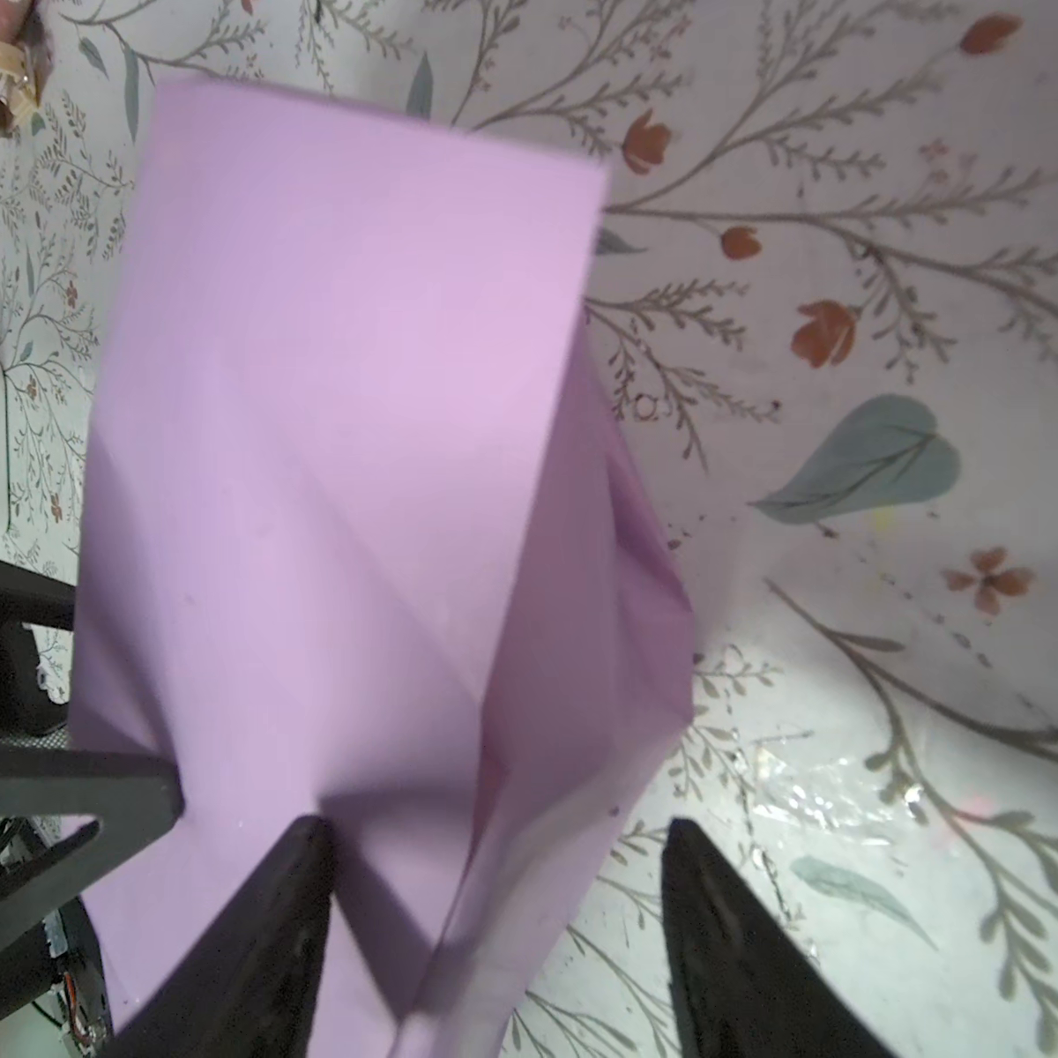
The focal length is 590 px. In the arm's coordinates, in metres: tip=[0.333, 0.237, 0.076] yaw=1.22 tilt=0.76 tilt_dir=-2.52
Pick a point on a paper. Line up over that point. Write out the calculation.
Paper: at (342, 413)
Where the gripper would land: (491, 852)
Gap right in the image: about -0.003 m
Gap up in the image: about 0.064 m
Image right, in the arm's axes = (cos(yaw), sin(yaw)) = (cos(1.22), sin(1.22)) = (0.344, 0.939)
Image up, in the arm's axes = (-sin(yaw), cos(yaw)) = (-0.939, 0.344)
Move = gap right * image right + gap up * image up = -0.003 * (0.344, 0.939) + 0.064 * (-0.939, 0.344) = (-0.061, 0.019) m
Target = tip + move = (0.333, 0.237) + (-0.061, 0.019) = (0.272, 0.256) m
Distance to move = sqrt((-0.061)^2 + 0.019^2) = 0.064 m
Lined up to begin with (within 0.02 m)? 0.064 >= 0.02, so no
